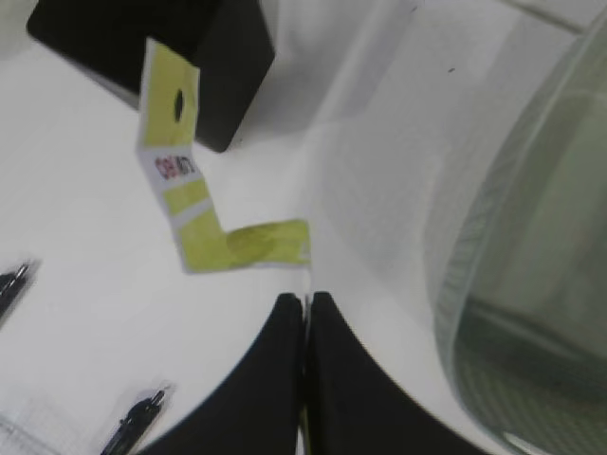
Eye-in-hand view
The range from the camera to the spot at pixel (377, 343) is 0.282 m.
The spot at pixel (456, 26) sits 0.293 m from the camera.
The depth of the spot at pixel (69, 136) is 0.308 m.
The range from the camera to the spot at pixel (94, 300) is 0.297 m.
